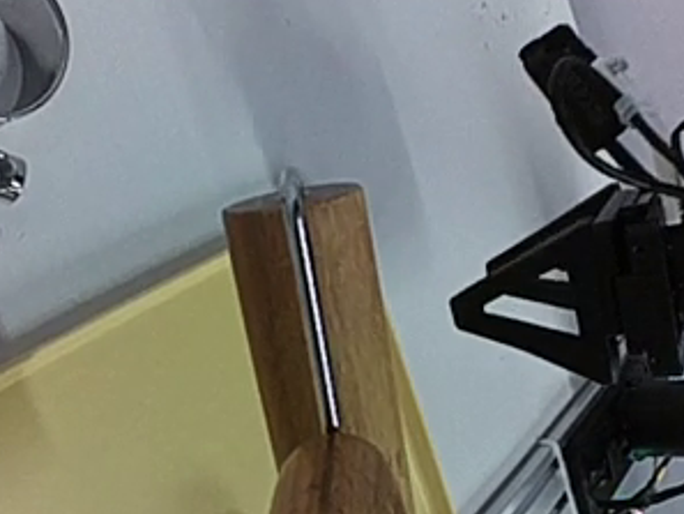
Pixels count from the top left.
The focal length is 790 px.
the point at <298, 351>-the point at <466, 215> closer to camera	The point at <298, 351>
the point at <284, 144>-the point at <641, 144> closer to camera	The point at <641, 144>
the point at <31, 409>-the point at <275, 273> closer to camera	The point at <275, 273>
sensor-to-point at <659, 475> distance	60.9 cm
